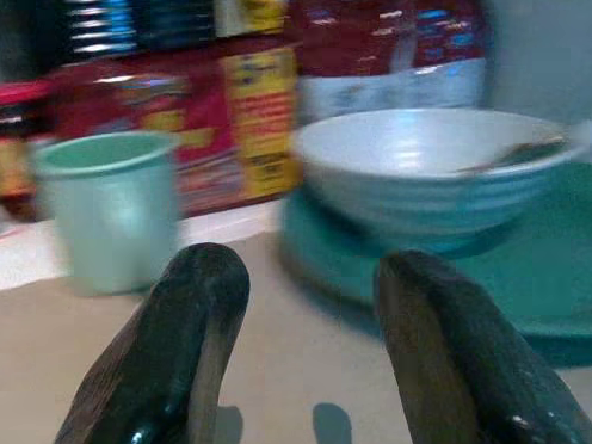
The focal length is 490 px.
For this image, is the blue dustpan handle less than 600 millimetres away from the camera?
I don't see any blue dustpan handle in this image.
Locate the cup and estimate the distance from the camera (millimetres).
<109, 224>, 256 millimetres
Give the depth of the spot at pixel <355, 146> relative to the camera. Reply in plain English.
Its depth is about 356 millimetres.
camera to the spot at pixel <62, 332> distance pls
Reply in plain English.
Looks like 247 millimetres.
